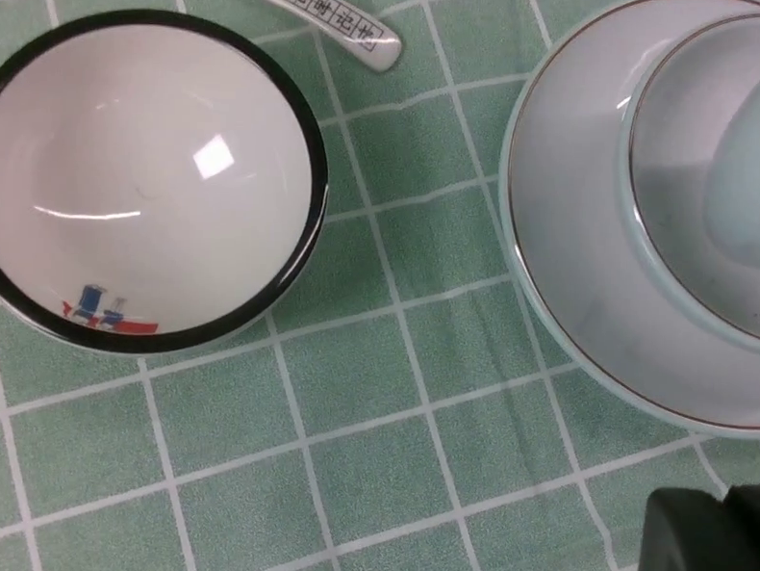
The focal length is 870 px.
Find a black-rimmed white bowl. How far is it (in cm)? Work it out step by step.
Pixel: (139, 168)
Opposite edges: (95, 15), (183, 348)
Span in the image = sqrt((183 - 95)**2 + (348 - 15)**2) = 344 px
Real span ~ 11.3 cm
Depth = focal length * real span / span in the image = 870 * 11.3 / 344 = 28.6 cm
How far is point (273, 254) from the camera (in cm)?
27.7
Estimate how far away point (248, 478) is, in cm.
30.5
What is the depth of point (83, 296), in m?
0.274
